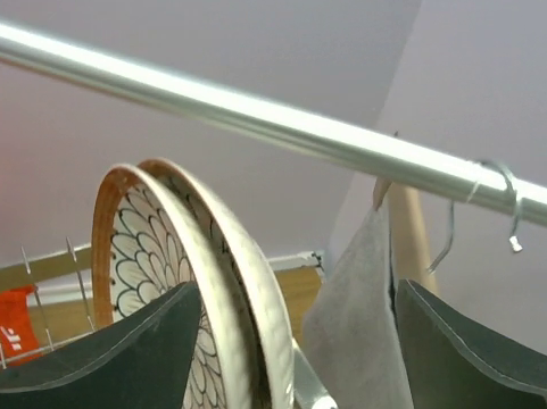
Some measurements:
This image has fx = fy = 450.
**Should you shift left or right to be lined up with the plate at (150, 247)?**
Left for the plate at (150, 247).

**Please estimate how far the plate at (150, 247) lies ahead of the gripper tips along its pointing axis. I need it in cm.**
It's 10.0 cm.

